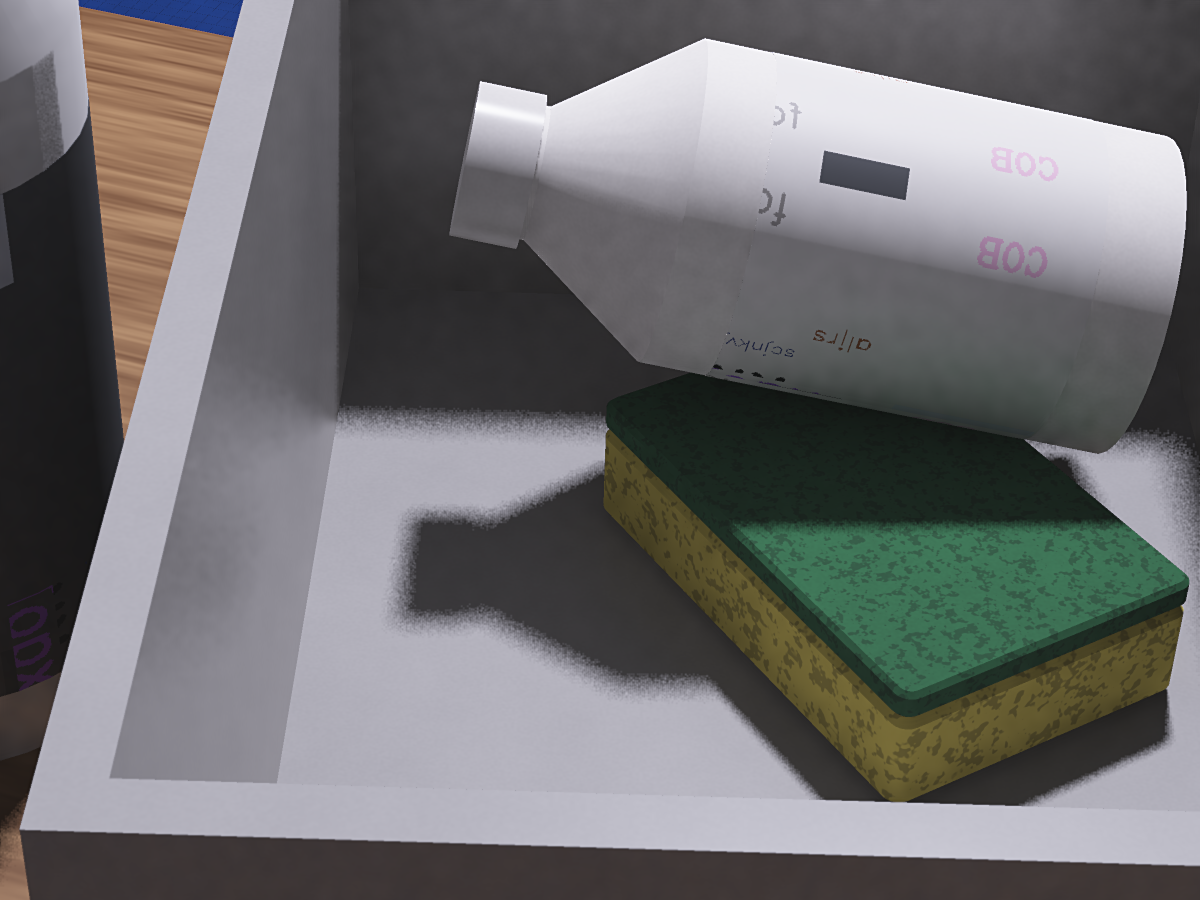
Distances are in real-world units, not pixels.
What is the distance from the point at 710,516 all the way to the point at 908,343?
4.9 cm

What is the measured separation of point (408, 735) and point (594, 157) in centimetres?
11.2

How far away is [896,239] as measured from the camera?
490 mm

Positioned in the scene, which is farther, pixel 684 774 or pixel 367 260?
pixel 367 260

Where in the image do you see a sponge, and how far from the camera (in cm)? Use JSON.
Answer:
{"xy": [894, 572], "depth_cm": 49.0}

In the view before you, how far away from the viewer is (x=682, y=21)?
0.57 metres

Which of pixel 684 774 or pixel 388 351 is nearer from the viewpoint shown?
pixel 684 774

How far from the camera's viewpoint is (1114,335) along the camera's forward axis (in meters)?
0.50

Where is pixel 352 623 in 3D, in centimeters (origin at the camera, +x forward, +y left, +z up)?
(51.7, 4.8, -3.3)

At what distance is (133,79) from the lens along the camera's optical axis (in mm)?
692

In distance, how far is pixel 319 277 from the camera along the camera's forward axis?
527mm

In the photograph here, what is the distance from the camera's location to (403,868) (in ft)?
1.02

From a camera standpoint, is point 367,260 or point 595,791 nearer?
point 595,791

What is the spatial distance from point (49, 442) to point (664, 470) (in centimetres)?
12.1

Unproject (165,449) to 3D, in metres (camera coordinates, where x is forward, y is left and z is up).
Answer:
(0.366, 0.059, 0.000)

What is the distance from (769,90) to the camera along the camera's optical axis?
49.6 centimetres

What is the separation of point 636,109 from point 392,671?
115 mm

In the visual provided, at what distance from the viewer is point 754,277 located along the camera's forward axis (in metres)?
0.49
